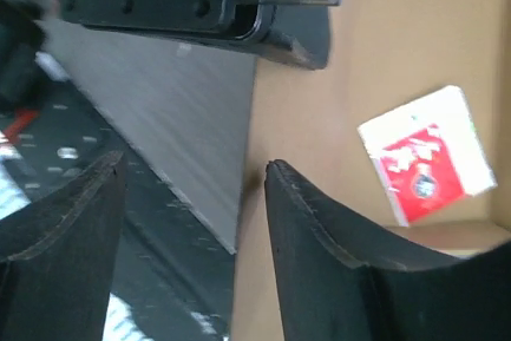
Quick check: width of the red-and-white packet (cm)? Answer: Approximately 9.7 centimetres.
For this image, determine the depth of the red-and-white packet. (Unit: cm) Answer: Estimated at 42.5 centimetres.
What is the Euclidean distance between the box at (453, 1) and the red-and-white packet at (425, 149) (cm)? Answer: Just about 14.0 centimetres.
